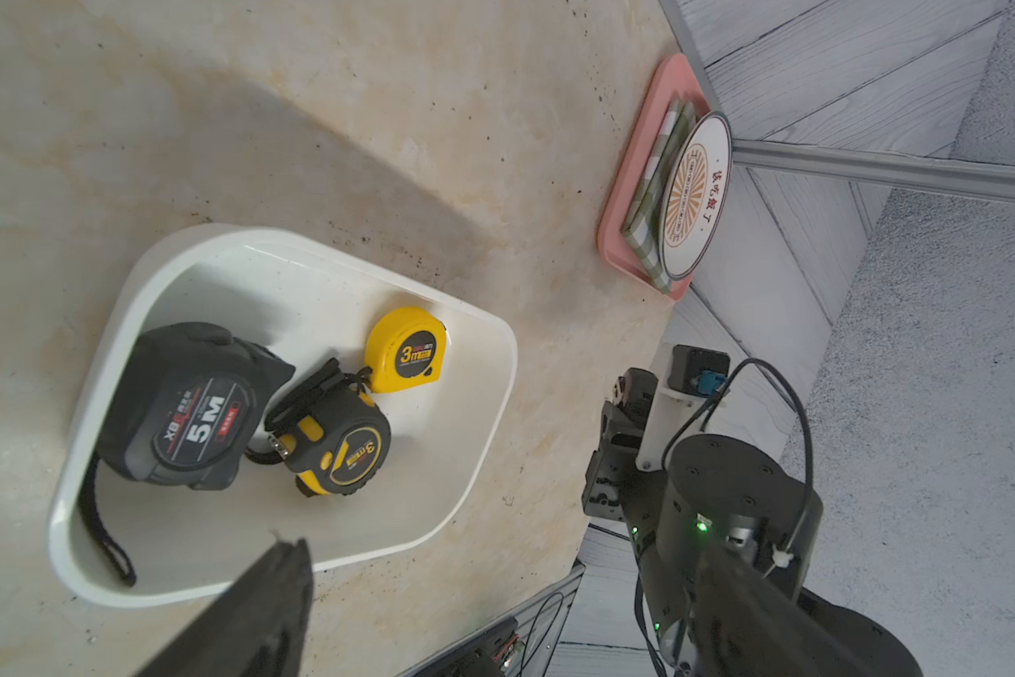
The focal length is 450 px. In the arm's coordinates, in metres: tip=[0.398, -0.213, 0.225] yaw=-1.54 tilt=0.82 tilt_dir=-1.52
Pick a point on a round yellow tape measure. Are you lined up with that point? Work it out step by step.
Round yellow tape measure: at (405, 348)
Where the gripper would land if lowered straight down: (179, 280)
Offset right in the picture ≈ 0.109 m
Offset up in the picture ≈ -0.073 m
Picture right, in the arm's axes = (cos(yaw), sin(yaw)) = (cos(-1.54), sin(-1.54)) = (0.031, -1.000)
Picture up, in the arm's axes = (-sin(yaw), cos(yaw)) = (1.000, 0.031)
Move = offset right · picture right + offset up · picture up = 0.109 · (0.031, -1.000) + (-0.073) · (1.000, 0.031) = (-0.070, -0.111) m
Goal = tip + move = (0.398, -0.213) + (-0.070, -0.111) = (0.328, -0.324) m
Length of the move = √((-0.070)² + (-0.111)²) = 0.131 m
Lined up (within 0.02 m)? 0.131 ≥ 0.02, so no
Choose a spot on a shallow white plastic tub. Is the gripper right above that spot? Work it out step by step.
Shallow white plastic tub: at (298, 297)
Where the gripper would land if lowered straight down: (179, 280)
Offset right in the picture ≈ 0.055 m
Offset up in the picture ≈ -0.028 m
Picture right, in the arm's axes = (cos(yaw), sin(yaw)) = (cos(-1.54), sin(-1.54)) = (0.031, -1.000)
Picture up, in the arm's axes = (-sin(yaw), cos(yaw)) = (1.000, 0.031)
Move = offset right · picture right + offset up · picture up = 0.055 · (0.031, -1.000) + (-0.028) · (1.000, 0.031) = (-0.026, -0.056) m
Goal = tip + move = (0.398, -0.213) + (-0.026, -0.056) = (0.372, -0.269) m
Length of the move = √((-0.026)² + (-0.056)²) = 0.062 m
Lined up (within 0.02 m)? 0.062 ≥ 0.02, so no
